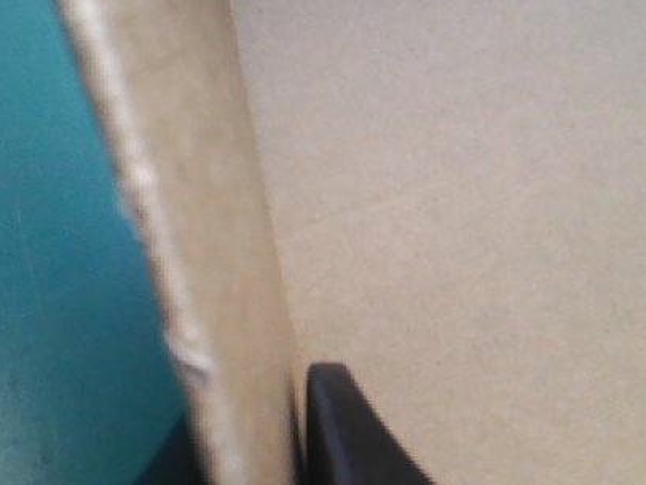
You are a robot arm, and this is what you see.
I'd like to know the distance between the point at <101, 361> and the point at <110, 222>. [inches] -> 1.9 inches
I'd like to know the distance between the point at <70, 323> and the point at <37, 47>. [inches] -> 3.8 inches
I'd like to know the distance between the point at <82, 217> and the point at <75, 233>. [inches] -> 0.2 inches
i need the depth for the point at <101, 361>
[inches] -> 10.4 inches
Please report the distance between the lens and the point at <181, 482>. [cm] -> 8.5 centimeters
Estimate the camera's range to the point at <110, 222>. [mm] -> 268 millimeters
